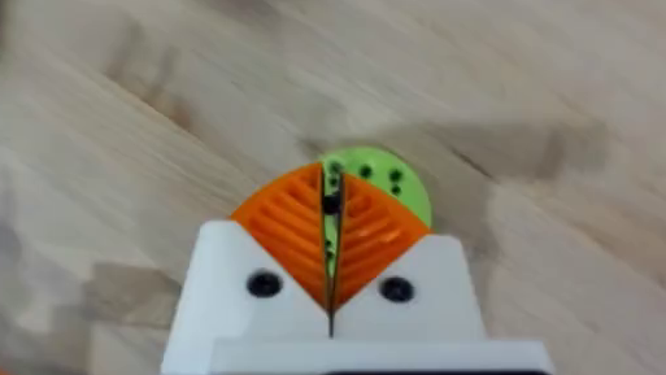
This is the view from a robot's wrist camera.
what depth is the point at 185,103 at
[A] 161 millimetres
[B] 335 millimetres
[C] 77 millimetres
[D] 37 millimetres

B

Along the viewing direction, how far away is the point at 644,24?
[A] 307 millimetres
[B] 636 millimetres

A

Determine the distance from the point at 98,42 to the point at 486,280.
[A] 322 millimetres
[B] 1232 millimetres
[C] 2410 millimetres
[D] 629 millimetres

A

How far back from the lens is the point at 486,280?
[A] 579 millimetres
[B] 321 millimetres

B

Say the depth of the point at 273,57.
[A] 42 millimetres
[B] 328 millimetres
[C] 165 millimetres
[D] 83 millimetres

B

